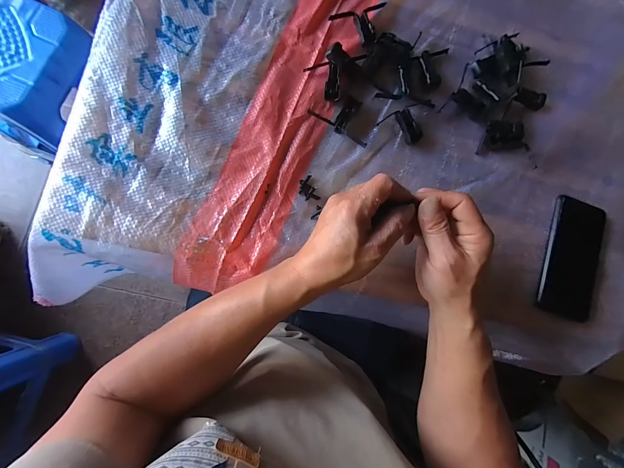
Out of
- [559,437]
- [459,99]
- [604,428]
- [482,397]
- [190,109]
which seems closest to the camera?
[482,397]

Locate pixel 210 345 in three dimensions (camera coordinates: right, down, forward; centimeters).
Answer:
(-9.0, 9.8, 24.4)

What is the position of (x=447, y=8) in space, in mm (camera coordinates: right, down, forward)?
(190, -316, 387)

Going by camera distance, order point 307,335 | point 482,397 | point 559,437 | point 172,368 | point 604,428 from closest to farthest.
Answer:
point 172,368
point 482,397
point 307,335
point 604,428
point 559,437

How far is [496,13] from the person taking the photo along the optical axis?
40.3cm

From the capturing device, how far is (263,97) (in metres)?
0.343

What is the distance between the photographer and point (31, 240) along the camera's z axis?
307 mm

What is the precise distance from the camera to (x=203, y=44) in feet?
1.118

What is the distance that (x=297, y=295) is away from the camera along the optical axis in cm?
24.7

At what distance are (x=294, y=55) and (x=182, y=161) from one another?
0.198 metres

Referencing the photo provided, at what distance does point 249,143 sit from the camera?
1.102 ft

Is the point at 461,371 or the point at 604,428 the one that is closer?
the point at 461,371

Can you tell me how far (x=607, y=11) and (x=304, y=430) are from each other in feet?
2.335

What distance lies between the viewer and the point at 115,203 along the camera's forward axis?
30.5cm

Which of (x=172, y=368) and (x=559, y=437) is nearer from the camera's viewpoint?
(x=172, y=368)

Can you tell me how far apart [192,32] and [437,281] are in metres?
0.403

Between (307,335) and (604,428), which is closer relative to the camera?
(307,335)

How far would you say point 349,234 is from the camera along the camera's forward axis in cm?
23.0

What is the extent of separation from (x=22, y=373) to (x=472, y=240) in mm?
1123

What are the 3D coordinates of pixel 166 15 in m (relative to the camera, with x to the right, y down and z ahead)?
(-0.178, -0.267, 0.338)

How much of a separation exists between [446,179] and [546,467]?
0.818 metres

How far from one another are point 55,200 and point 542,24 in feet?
2.244

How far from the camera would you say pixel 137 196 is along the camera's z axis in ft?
1.016
